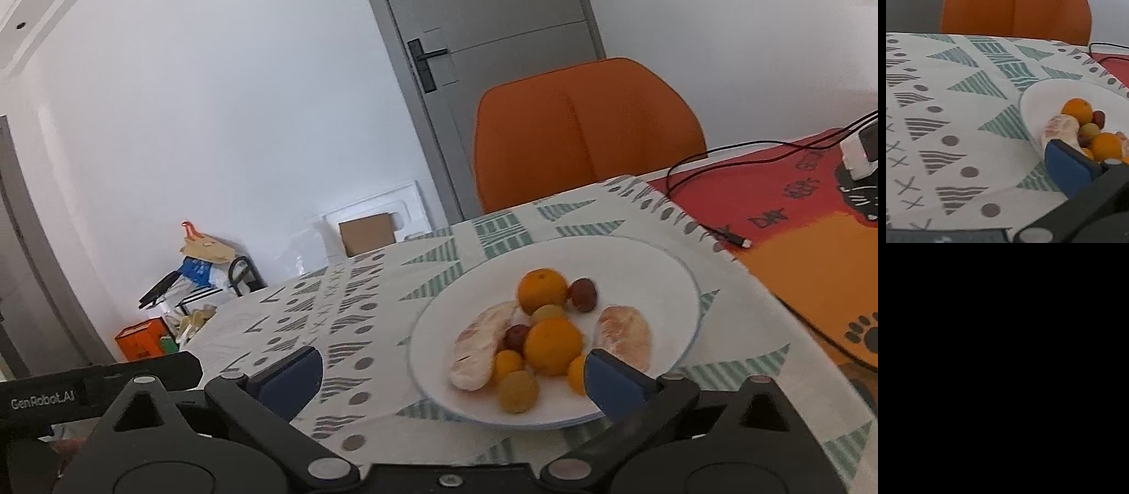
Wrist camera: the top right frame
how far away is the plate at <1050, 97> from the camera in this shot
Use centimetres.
41.5
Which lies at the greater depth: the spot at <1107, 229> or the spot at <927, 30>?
spot at <927, 30>
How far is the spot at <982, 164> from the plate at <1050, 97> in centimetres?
14.1
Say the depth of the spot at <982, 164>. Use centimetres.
32.4
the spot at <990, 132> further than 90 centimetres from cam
no
